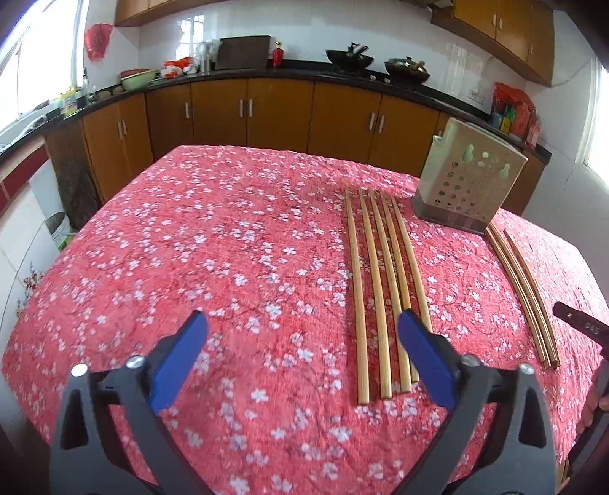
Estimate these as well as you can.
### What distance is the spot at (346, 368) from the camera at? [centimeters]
14.5 cm

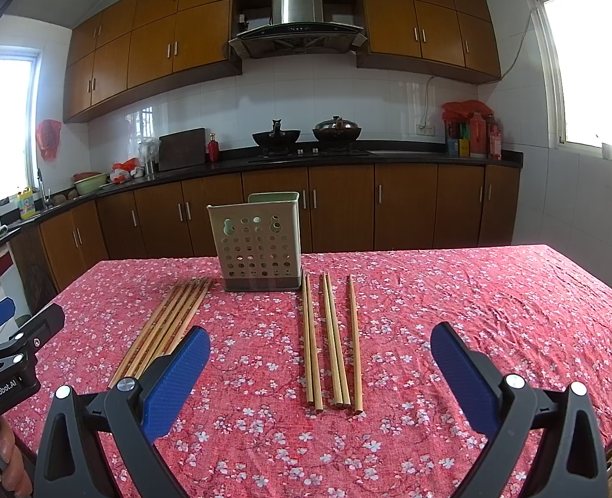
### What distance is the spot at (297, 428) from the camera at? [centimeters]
19.5 cm

